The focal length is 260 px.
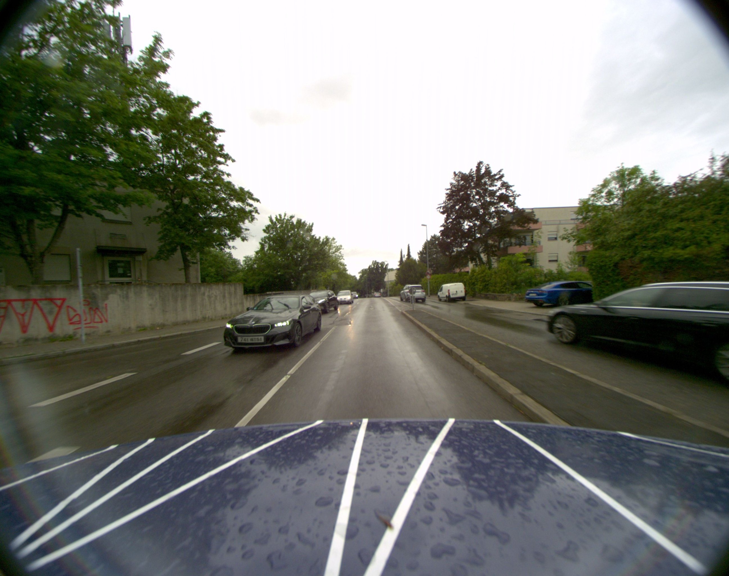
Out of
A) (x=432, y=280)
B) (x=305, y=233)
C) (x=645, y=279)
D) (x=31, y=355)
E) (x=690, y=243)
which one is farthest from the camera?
(x=432, y=280)

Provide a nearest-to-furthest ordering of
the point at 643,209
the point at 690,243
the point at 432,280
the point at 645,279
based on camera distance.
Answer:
the point at 690,243 → the point at 645,279 → the point at 643,209 → the point at 432,280

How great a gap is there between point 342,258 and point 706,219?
5898 cm

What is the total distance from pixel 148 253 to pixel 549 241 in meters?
40.4

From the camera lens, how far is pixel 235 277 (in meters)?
40.3

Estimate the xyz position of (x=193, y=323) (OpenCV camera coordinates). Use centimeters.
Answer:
(-906, 172, 1346)

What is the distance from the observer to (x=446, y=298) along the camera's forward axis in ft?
79.6

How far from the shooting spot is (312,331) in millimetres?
9231

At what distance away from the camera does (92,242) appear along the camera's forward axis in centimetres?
1480

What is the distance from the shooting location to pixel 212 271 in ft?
130

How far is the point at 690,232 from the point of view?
27.7 ft

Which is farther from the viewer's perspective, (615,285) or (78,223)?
(78,223)

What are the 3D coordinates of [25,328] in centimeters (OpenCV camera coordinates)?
(-1104, 121, 830)

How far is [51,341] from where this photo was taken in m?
8.78

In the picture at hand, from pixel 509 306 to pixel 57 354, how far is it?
2069 cm

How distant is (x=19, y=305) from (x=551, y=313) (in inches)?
811

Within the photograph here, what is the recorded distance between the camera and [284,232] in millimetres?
36465

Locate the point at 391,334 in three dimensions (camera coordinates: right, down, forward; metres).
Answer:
(0.91, 1.54, 9.09)

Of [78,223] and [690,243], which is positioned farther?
[78,223]

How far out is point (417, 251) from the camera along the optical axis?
60.4 metres

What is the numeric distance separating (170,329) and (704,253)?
20.5m

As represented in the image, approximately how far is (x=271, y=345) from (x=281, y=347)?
0.79 feet
